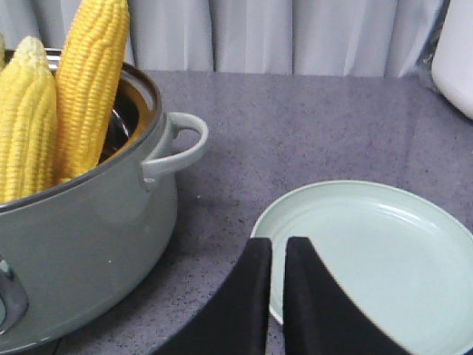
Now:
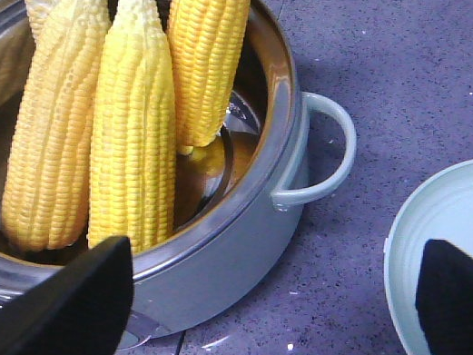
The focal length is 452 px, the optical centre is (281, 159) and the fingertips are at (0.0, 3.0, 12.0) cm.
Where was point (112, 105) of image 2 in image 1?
[1, 114]
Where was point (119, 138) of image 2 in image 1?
[5, 137]
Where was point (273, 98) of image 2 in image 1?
[143, 112]
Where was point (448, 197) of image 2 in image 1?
[299, 215]
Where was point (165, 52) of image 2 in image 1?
[52, 83]
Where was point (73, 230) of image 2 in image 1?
out of view
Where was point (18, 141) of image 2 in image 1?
out of view
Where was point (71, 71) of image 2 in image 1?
out of view
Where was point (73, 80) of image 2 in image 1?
out of view
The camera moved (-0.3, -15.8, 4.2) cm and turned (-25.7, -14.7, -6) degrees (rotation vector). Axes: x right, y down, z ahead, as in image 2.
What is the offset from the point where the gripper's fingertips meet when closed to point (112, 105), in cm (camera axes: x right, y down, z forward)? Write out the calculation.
Match in image 1: (1, 114)
Lens distortion: small
Corrected for the turn = (1, 114) rotated by (25.7, 14.7, 6) degrees = (129, -123)
Disparity in y = -123 − 105 = -228 px
Pixels from centre = -123 − 159 = -282 px
Depth = (focal length × move down − pixels from centre × move ahead) ÷ disparity = (452 × (-15.8) − (-282) × 4.2) ÷ (-228) = (-7141.6 − (-1184.4)) ÷ (-228) = -5957.2 ÷ (-228) = 26.1 cm
Right of the camera = (x − centre x) × depth ÷ focal length = (112 − 281) × 26.1 ÷ 452 = -9.8 cm
Down from the camera = (y − centre y) × depth ÷ focal length = (105 − 159) × 26.1 ÷ 452 = -3.1 cm
Offset = (right, down, depth) − fingertips = (-9.8, -3.1, 26.1) − (0.0, 3.0, 12.0) = (-9.8, -6.1, 14.1) cm
Between the fingers? no
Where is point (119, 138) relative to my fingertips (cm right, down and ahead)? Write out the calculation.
Match in image 1: (5, 137)
Lens distortion: small
Corrected for the turn = (5, 137) rotated by (25.7, 14.7, 6) degrees = (135, -96)
Disparity in y = -96 − 138 = -234 px
Pixels from centre = -96 − 159 = -255 px
Depth = (focal length × move down − pixels from centre × move ahead) ÷ disparity = (452 × (-15.8) − (-255) × 4.2) ÷ (-234) = (-7141.6 − (-1071)) ÷ (-234) = -6070.6 ÷ (-234) = 25.9 cm
Right of the camera = (x − centre x) × depth ÷ focal length = (119 − 281) × 25.9 ÷ 452 = -9.3 cm
Down from the camera = (y − centre y) × depth ÷ focal length = (138 − 159) × 25.9 ÷ 452 = -1.2 cm
Offset = (right, down, depth) − fingertips = (-9.3, -1.2, 25.9) − (0.0, 3.0, 12.0) = (-9.3, -4.2, 13.9) cm
Between the fingers? no
